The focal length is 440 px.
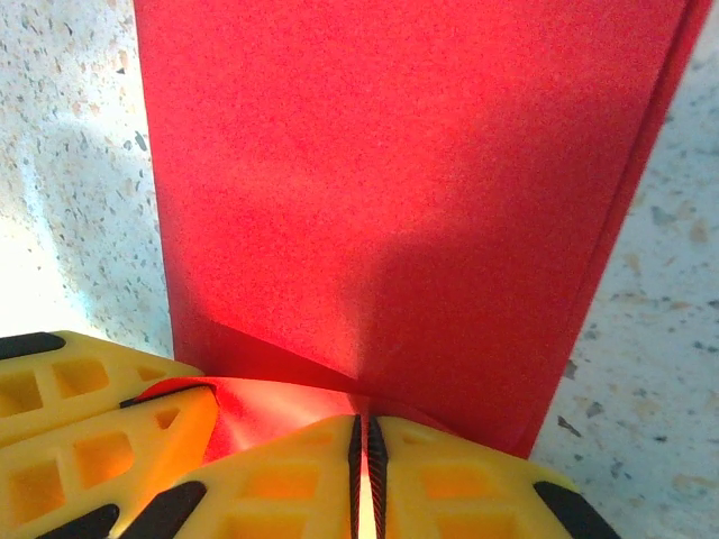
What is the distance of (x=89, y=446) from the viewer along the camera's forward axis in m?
0.093

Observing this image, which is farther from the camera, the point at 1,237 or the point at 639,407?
the point at 1,237

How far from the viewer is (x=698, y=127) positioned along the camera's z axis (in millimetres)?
50

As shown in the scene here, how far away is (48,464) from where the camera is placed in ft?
0.285

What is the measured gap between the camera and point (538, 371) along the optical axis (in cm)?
6.9

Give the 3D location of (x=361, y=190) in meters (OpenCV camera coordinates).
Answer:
(0.000, -0.014, 0.076)

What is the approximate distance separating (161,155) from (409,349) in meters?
0.074

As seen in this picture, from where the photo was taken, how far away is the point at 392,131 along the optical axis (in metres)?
0.069

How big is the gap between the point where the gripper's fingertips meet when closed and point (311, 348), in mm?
22

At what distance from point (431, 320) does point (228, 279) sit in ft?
0.168

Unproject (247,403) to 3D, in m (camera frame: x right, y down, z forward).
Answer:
(-0.029, 0.033, 0.111)

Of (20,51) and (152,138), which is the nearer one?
(152,138)

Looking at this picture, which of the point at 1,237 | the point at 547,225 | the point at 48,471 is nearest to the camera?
the point at 547,225

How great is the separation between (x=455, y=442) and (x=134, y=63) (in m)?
0.105

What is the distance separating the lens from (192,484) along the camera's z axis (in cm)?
6.2

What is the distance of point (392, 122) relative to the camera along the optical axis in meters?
0.069

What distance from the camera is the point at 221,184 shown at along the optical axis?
0.311 ft

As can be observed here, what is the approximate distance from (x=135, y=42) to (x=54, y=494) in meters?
0.096

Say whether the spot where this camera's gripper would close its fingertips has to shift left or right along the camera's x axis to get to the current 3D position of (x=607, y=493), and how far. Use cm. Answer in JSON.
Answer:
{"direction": "right", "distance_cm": 3.8}

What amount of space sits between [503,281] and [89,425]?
0.091m

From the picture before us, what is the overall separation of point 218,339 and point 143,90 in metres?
0.062

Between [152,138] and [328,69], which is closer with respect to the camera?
[328,69]

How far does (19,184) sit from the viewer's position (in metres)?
0.151

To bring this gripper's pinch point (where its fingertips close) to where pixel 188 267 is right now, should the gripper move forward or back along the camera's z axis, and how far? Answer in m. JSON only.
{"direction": "forward", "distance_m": 0.018}

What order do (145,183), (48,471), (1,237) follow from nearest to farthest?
(48,471) < (145,183) < (1,237)

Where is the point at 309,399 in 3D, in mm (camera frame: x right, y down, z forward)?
(-12, 28, 99)

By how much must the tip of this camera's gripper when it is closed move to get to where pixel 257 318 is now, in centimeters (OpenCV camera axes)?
(-2.5, -2.4, 0.8)
